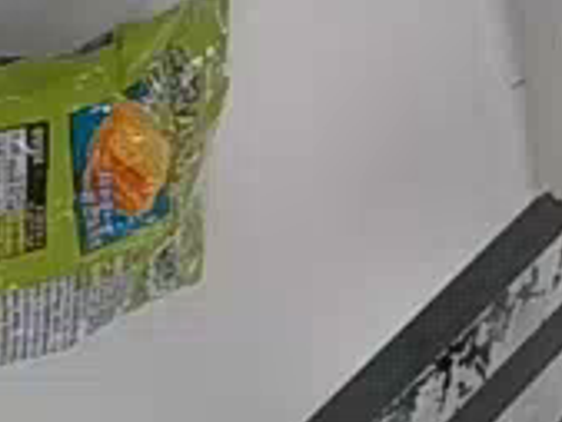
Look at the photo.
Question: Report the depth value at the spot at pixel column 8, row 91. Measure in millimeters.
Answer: 249

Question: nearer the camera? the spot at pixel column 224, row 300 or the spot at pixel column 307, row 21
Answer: spot at pixel column 307, row 21

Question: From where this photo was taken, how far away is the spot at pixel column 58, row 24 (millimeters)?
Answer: 310

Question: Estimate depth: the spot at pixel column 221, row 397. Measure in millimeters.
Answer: 517

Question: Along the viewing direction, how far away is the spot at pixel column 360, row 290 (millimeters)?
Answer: 566

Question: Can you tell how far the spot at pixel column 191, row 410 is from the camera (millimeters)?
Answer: 503

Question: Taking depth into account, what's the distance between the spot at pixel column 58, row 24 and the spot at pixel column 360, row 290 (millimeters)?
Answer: 333

